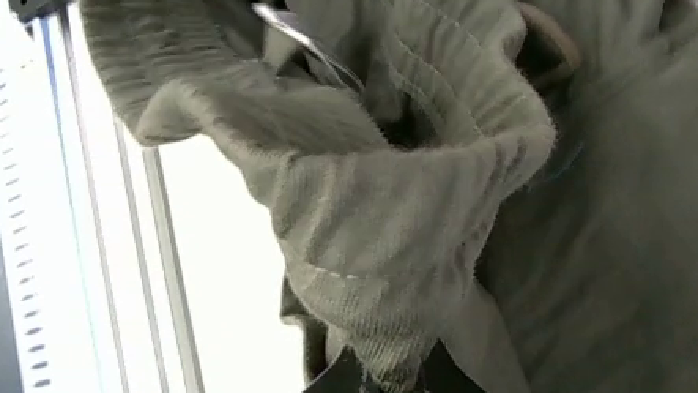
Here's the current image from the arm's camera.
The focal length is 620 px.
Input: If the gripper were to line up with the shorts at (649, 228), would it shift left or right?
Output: Right.
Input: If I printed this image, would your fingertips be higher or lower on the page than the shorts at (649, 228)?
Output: Lower.
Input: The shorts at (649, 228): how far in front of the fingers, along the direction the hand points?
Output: About 5 centimeters.
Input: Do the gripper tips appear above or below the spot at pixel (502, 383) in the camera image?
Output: Above.
